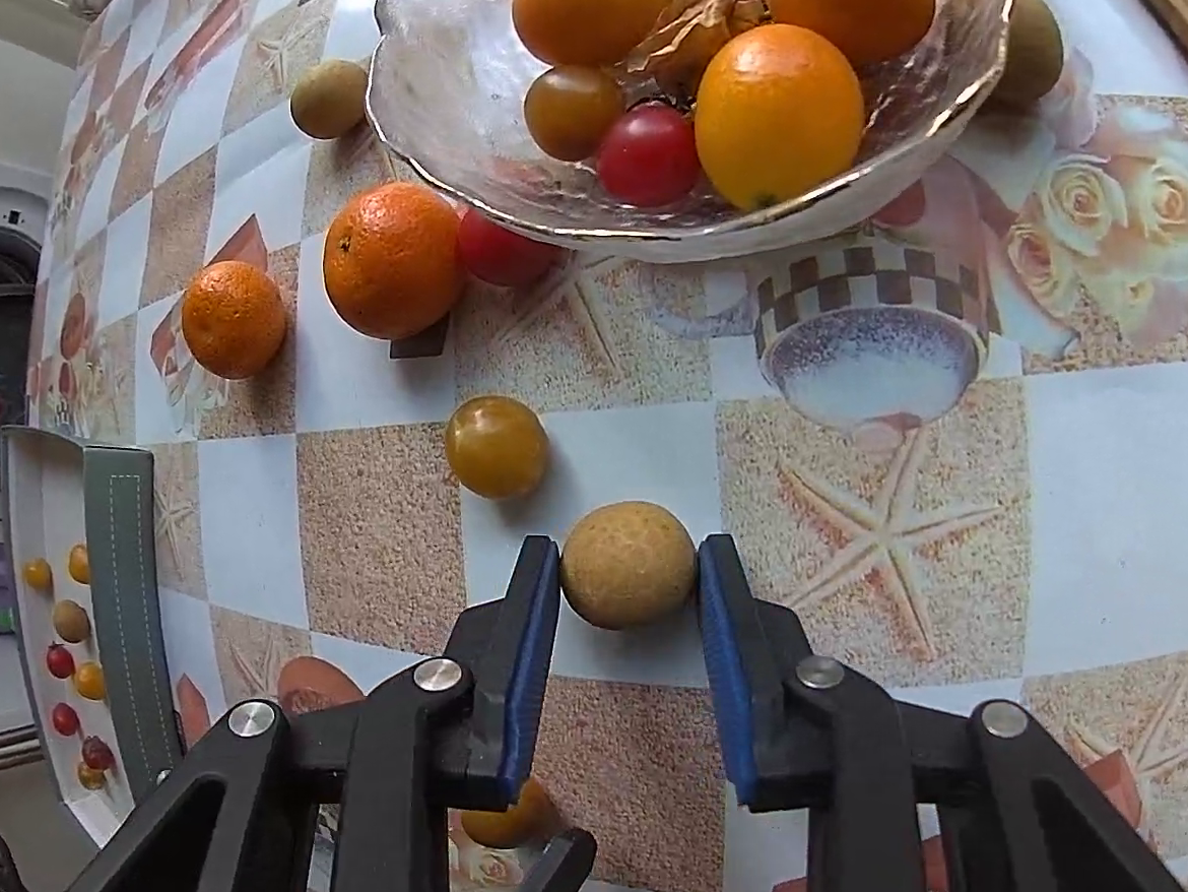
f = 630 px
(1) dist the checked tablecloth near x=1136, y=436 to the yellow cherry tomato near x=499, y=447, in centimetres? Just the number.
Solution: 13.5
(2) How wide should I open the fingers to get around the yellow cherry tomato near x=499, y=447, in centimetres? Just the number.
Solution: 2.3
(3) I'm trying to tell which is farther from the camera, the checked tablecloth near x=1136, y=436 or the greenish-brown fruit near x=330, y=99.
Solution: greenish-brown fruit
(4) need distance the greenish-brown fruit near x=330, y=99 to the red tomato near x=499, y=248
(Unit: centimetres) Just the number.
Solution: 8.8
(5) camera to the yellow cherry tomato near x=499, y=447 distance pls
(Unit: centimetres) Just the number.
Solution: 12.9
